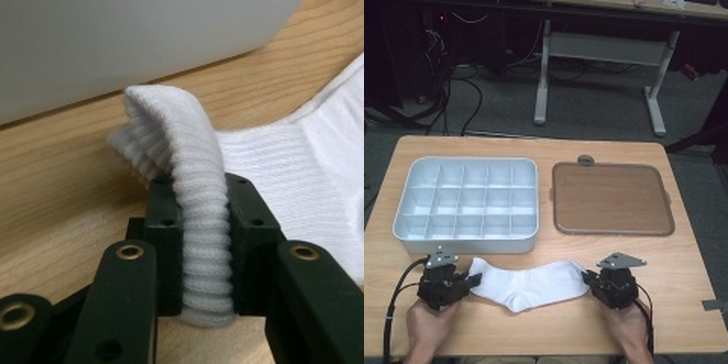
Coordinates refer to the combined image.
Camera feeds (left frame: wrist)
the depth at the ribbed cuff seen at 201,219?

0.085 m.

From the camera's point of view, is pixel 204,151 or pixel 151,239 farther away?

Pixel 204,151.

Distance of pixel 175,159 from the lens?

0.095 m.

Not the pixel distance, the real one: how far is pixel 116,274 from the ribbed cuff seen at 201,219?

0.030 m.

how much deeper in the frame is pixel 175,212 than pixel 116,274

0.020 m.

